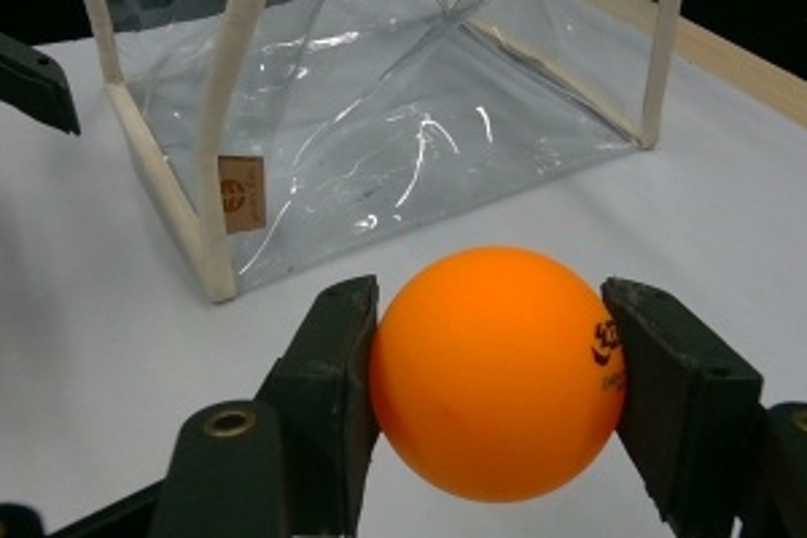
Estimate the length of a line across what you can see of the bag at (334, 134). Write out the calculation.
Real span ≈ 28.8 cm
Endpoints: (127, 134), (655, 134)
Span in the image = 655 − 127 = 528 px
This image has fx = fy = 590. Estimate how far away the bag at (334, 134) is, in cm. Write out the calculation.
Depth = focal length × real span ÷ span in the image = 590 × 28.8 ÷ 528 = 32.2 cm
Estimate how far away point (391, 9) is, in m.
0.440
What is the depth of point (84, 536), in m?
0.062
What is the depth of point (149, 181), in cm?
28.6
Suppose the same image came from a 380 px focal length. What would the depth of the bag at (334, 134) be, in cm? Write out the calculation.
Depth = focal length × real span ÷ span in the image = 380 × 28.8 ÷ 528 = 20.7 cm
